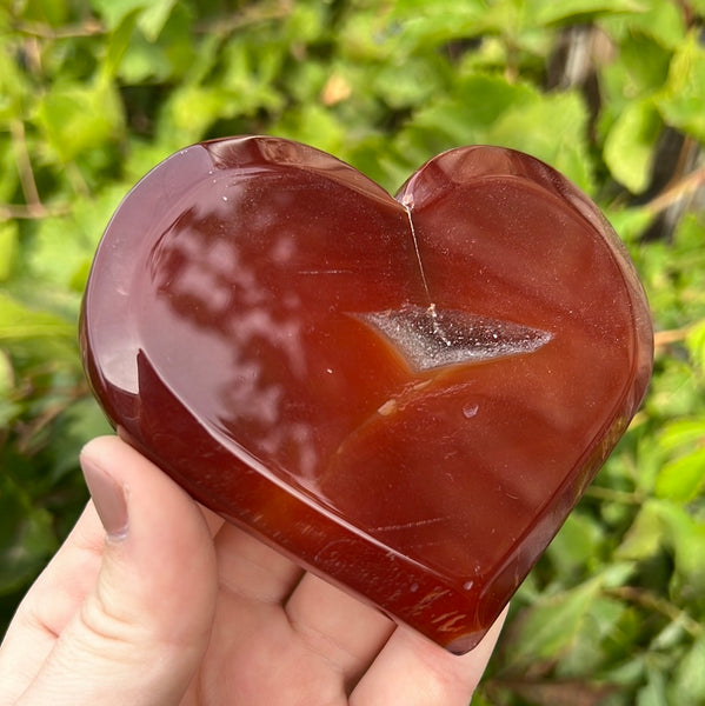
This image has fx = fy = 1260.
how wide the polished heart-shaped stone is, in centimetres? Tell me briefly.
I'd say 9.5 cm.
